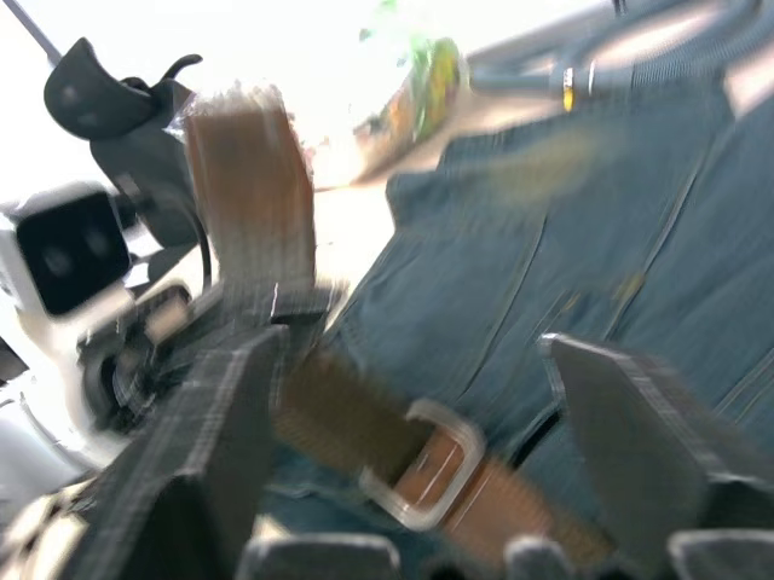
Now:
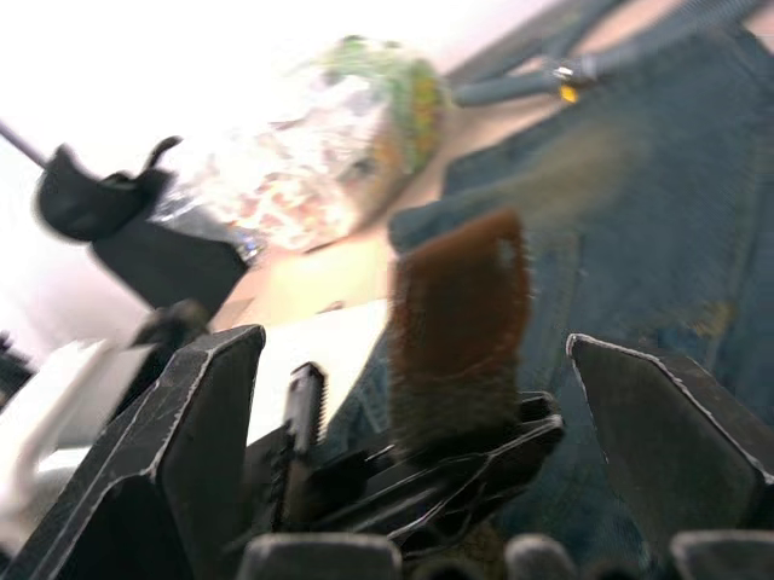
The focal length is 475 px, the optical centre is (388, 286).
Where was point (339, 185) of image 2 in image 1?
[351, 137]
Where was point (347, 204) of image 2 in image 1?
[355, 156]
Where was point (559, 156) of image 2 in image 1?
[546, 150]
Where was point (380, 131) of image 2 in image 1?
[397, 95]
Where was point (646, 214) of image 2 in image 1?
[600, 208]
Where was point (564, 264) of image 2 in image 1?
[529, 236]
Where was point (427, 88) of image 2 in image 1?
[448, 67]
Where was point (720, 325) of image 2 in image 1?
[628, 294]
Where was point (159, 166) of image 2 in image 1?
[178, 79]
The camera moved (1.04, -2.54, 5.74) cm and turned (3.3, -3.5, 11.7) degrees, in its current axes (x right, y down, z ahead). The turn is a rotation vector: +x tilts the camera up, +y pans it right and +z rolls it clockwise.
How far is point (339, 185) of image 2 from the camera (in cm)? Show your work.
In image 1: (351, 137)
Lens distortion: small
Corrected for the turn = (351, 137) rotated by (-3.3, 3.5, -11.7) degrees = (354, 174)
Disparity in x = 354 - 339 = 15 px
Pixels from centre = 354 - 388 = -34 px
Depth = (focal length · move right - pixels from centre · move ahead) / disparity = (475 · 1.04 - (-34) · 5.74) / 15 = (494 - (-195.16)) / 15 = 689.16 / 15 = 45.9 cm
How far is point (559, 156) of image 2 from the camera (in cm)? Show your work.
In image 1: (546, 150)
Lens distortion: small
Corrected for the turn = (546, 150) rotated by (-3.3, 3.5, -11.7) degrees = (547, 144)
Disparity in x = 547 - 559 = -12 px
Pixels from centre = 547 - 388 = 159 px
Depth = (focal length · move right - pixels from centre · move ahead) / disparity = (475 · 1.04 - 159 · 5.74) / (-12) = (494 - 912.66) / (-12) = -418.66 / (-12) = 34.9 cm
